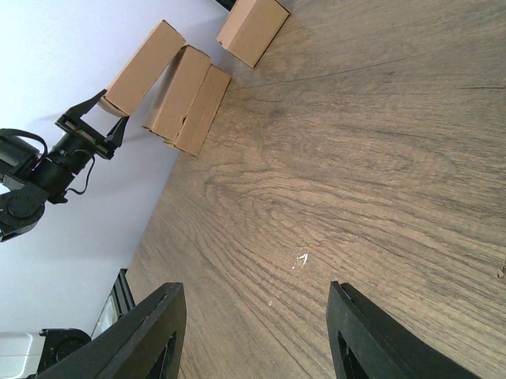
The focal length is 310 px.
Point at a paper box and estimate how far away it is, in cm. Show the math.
Location: (185, 75)
Endpoints: (158, 134), (196, 49)
Size in the image = sqrt((196 - 158)^2 + (134 - 49)^2) = 93 px
Physical size ≈ 17.9 cm
Depth = focal length * physical size / size in the image = 310 * 17.9 / 93 = 59.7 cm
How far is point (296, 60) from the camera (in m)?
0.458
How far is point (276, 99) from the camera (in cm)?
46.2
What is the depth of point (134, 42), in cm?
70.2
